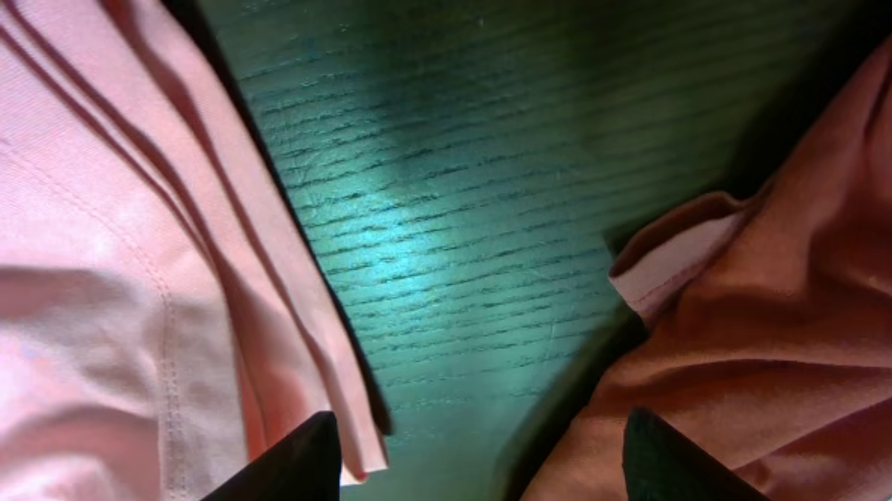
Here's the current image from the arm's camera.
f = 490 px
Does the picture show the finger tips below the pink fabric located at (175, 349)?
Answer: Yes.
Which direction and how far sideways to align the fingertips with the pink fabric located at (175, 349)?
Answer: Left 8.1cm.
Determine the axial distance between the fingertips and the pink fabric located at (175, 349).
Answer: 3.7cm.
